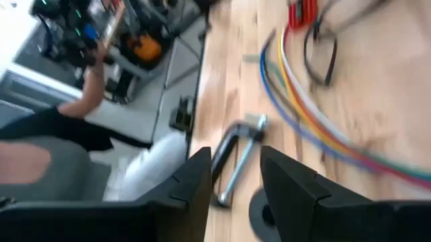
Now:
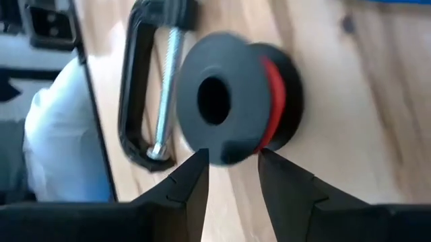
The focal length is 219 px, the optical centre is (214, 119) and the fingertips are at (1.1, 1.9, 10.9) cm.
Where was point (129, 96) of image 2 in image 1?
[215, 164]
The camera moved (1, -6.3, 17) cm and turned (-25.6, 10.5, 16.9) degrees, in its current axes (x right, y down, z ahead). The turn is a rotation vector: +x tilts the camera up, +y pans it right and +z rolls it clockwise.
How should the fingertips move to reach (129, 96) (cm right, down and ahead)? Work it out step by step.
Same point in image 1: (215, 164)
Lens distortion: small
With the camera's turn undone = (215, 164) rotated by (25.6, -10.5, -16.9) degrees = (173, 69)
Shift in x = 173 - 129 = 44 px
Pixels from centre = 173 - 214 = -41 px
Depth = (focal length × move right - pixels from centre × move ahead) / shift = (219 × 1 - (-41) × 17) / 44 = (219 - (-697)) / 44 = 916 / 44 = 20.8 cm
Right of the camera = (x - centre x) × depth / focal length = (129 - 214) × 20.8 / 219 = -8.1 cm
Down from the camera = (y - centre y) × depth / focal length = (96 - 119) × 20.8 / 219 = -2.2 cm
From the fingertips = (right, down, depth) - fingertips = (-8.1, -2.2, 20.8) - (1.1, 1.9, 10.9) = (-9.2, -4.1, 9.9) cm
Between the fingers? no
